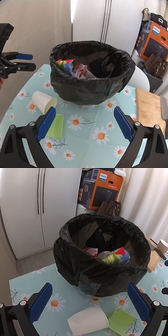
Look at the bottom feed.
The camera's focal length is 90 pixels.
Of the point at x=50, y=309 and the point at x=71, y=192, the camera is closer to the point at x=50, y=309.
Comparing how far the point at x=106, y=227 and the point at x=85, y=273 are from the camera, the farther is the point at x=106, y=227.
Judging by eye, the point at x=70, y=290 is 28.8 cm from the camera.
The point at x=90, y=271 lies at roughly 16.3 cm from the camera.
The picture puts the point at x=131, y=321 at a depth of 19.5 cm.
The 3D distance between the point at x=90, y=271 and the point at x=131, y=321 comes to 22.1 cm.
distance from the point at x=70, y=290 to the point at x=85, y=273 is roughly 15.4 cm
